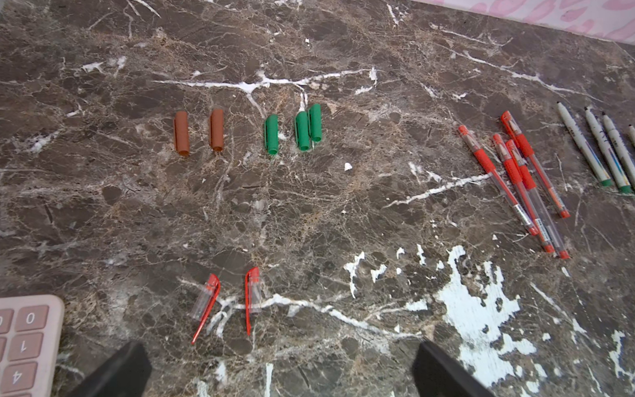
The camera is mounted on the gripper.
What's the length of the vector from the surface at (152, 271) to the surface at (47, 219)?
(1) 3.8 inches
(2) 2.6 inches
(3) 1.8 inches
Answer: (1) 3.8 inches
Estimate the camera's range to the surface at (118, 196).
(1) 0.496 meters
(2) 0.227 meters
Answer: (2) 0.227 meters
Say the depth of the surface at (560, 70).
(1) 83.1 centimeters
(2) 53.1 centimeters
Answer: (2) 53.1 centimeters
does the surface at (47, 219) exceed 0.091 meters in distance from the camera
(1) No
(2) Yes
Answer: (2) Yes
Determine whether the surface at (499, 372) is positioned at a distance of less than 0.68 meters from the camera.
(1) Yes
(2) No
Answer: (1) Yes
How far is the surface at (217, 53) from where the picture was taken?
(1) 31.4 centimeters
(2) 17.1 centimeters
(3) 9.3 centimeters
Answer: (1) 31.4 centimeters
